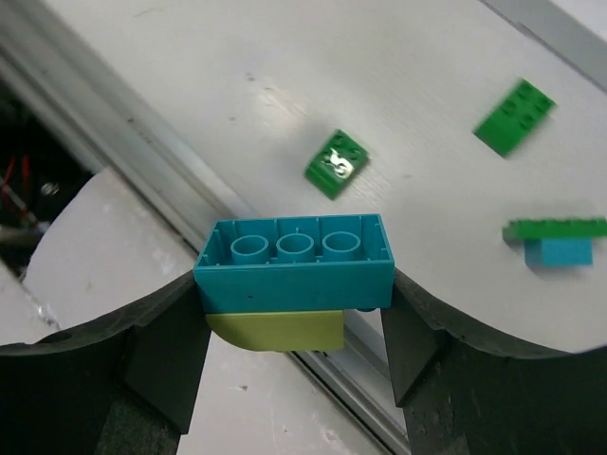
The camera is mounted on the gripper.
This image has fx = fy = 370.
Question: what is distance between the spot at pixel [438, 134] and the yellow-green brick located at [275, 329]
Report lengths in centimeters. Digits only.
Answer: 23

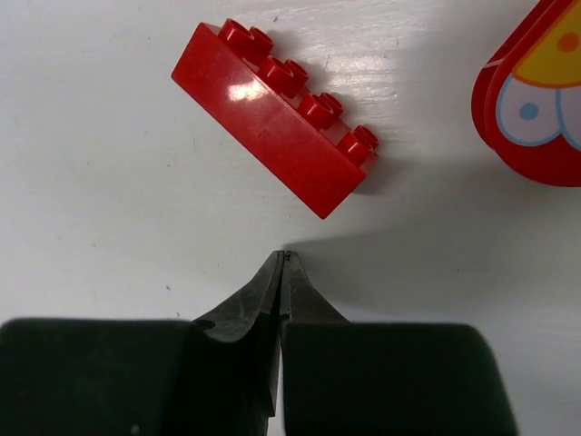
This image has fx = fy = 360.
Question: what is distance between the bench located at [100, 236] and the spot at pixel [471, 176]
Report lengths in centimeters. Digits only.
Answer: 17

